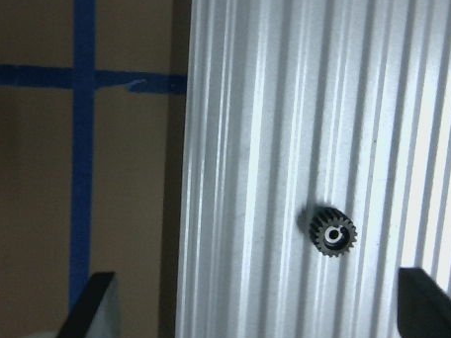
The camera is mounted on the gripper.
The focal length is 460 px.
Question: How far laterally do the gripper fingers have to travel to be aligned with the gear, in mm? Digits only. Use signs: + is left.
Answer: -43

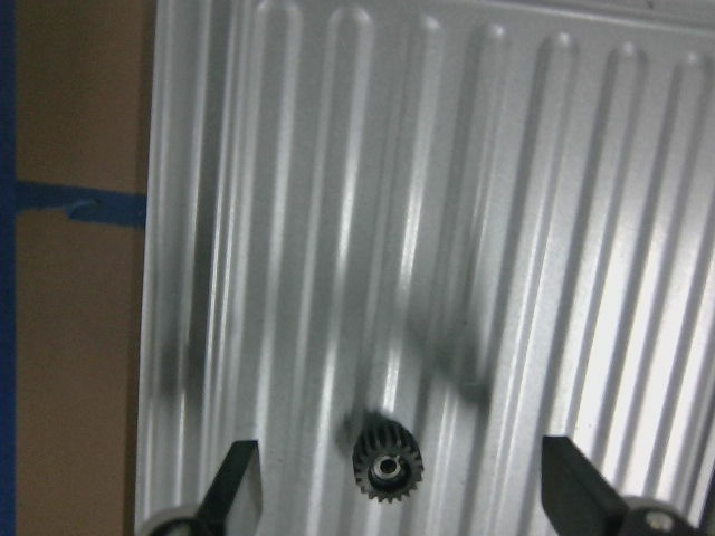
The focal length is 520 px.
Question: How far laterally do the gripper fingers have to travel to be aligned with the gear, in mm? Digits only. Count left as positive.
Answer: +3

